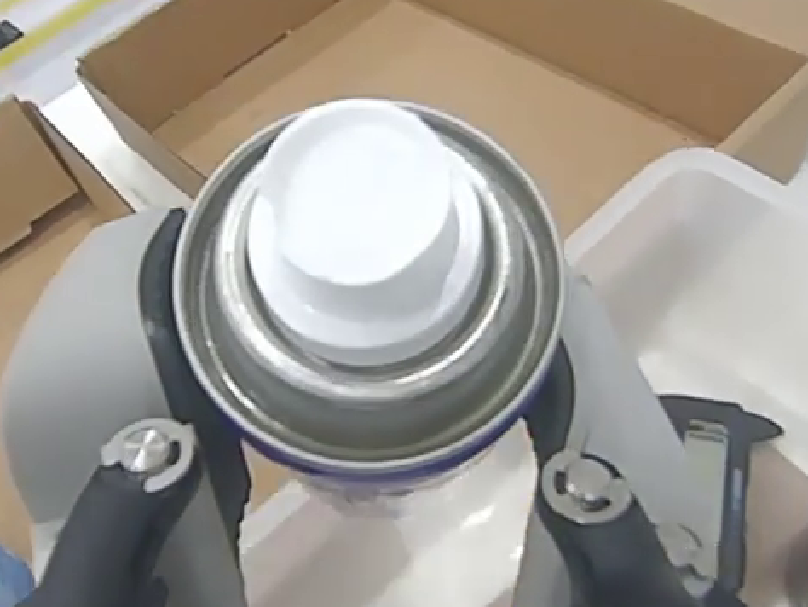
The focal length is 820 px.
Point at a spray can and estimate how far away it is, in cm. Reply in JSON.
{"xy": [367, 268], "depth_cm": 8.9}
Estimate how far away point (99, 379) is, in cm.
10.8
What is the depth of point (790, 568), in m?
0.278
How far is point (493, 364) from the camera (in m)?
0.102
